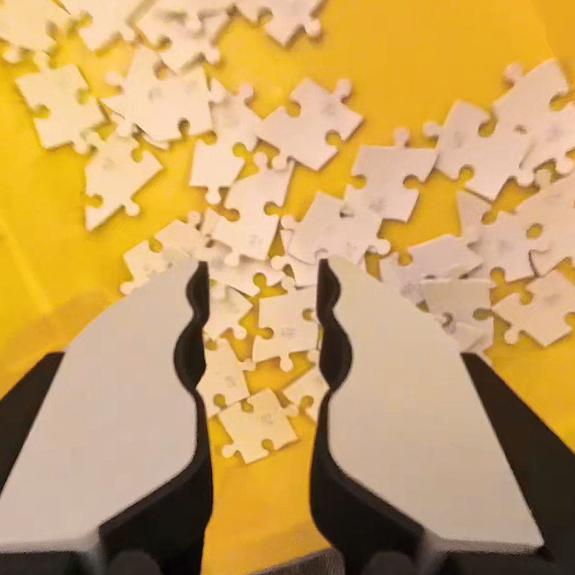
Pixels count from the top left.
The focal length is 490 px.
Depth reading at the spot at 135,532?
Answer: 6.4 centimetres.
What's the depth to the yellow bin at pixel 408,21?
Answer: 18.0 centimetres.
What's the depth of the spot at 546,275 in this frame?
Answer: 19.2 centimetres.
